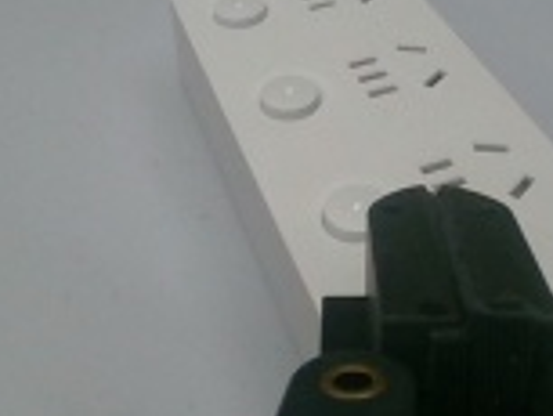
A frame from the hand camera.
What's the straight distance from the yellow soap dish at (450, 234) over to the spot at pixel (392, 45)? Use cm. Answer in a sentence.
This photo doesn't show any yellow soap dish.
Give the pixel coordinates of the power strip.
(341, 77)
